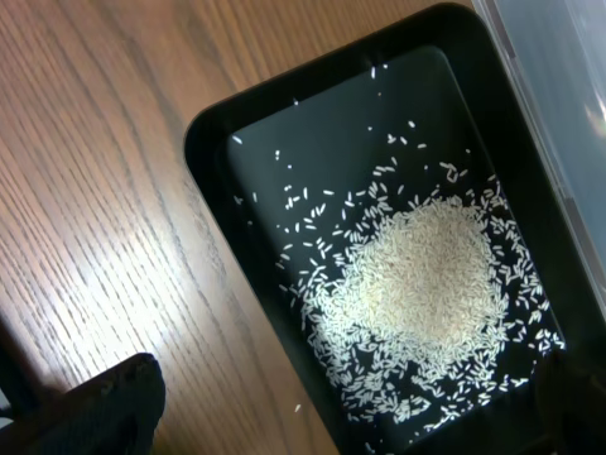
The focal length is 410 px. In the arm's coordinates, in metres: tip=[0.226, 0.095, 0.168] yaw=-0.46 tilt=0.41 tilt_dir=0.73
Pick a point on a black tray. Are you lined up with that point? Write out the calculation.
Black tray: at (439, 87)
Where the gripper would land: (301, 260)
Offset right in the image ~ 0.090 m
Offset up in the image ~ 0.114 m
Image right, in the arm's axes = (cos(yaw), sin(yaw)) = (cos(-0.46), sin(-0.46)) = (0.896, -0.444)
Image up, in the arm's axes = (-sin(yaw), cos(yaw)) = (0.444, 0.896)
Move = offset right * image right + offset up * image up = 0.090 * (0.896, -0.444) + 0.114 * (0.444, 0.896) = (0.131, 0.062) m
Goal = tip + move = (0.226, 0.095) + (0.131, 0.062) = (0.357, 0.157) m
Length of the move = sqrt(0.131**2 + 0.062**2) = 0.145 m
Lined up (within 0.02 m)? 0.145 >= 0.02, so no
